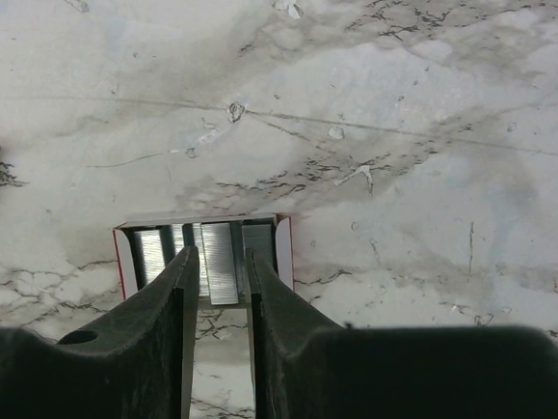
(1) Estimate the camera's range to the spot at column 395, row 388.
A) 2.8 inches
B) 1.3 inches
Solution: B
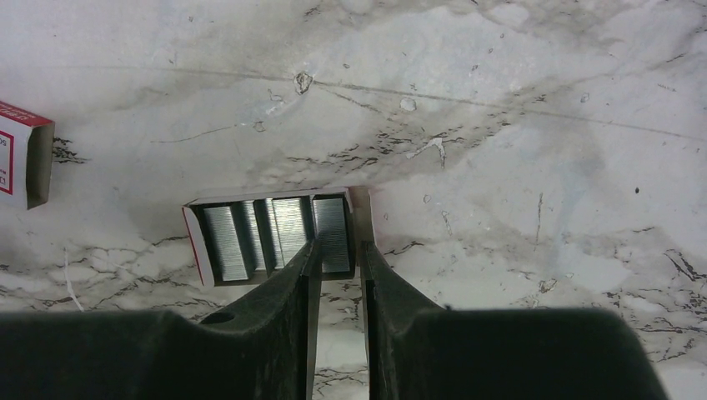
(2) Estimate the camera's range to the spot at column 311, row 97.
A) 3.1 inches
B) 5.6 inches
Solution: B
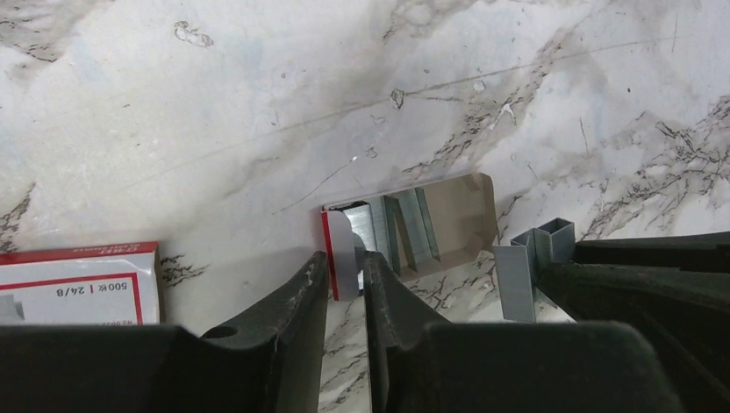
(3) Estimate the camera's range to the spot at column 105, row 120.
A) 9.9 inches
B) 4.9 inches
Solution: B
